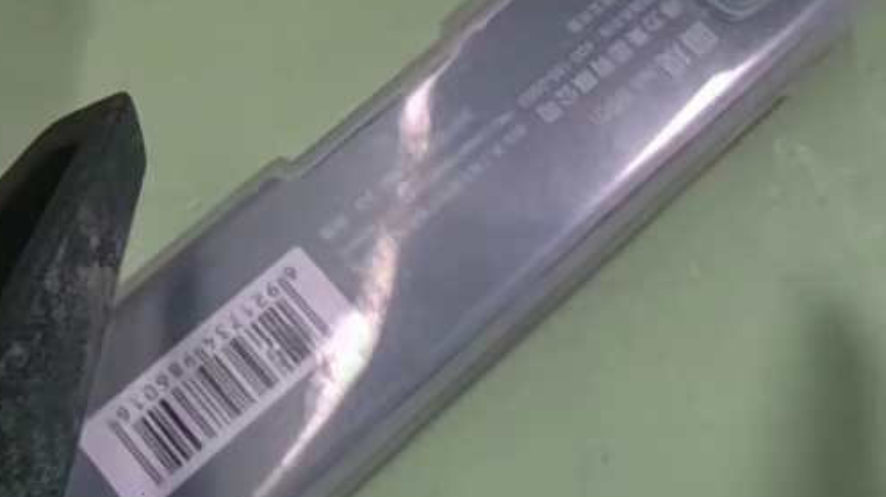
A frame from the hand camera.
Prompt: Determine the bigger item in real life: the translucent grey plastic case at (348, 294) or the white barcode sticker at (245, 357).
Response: the translucent grey plastic case

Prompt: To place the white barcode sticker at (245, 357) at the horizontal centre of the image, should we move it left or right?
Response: right

